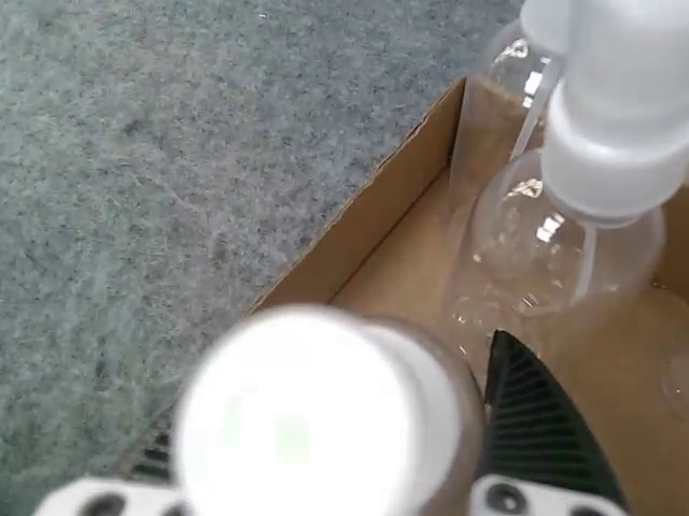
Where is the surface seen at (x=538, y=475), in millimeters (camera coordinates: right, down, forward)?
(31, 37, 83)

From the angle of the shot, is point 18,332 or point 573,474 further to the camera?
point 18,332

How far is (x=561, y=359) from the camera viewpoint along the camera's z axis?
0.236 m

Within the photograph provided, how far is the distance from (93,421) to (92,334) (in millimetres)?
42

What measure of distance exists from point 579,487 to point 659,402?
0.595ft

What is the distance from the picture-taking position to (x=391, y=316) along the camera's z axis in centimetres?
25.2

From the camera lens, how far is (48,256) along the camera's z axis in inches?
10.46

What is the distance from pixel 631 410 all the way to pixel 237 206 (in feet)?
0.742

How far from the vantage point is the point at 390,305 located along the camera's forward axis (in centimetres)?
25.5

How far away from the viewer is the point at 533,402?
103 millimetres

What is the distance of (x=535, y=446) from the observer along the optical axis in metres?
0.090

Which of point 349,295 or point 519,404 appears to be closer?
point 519,404

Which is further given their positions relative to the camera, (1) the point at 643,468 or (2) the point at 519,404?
(1) the point at 643,468

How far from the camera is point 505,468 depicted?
8.5cm

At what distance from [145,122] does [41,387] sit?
16.9cm

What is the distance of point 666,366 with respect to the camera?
23.1 centimetres

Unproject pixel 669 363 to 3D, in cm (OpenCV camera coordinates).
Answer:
(14.9, 5.0, 23.1)
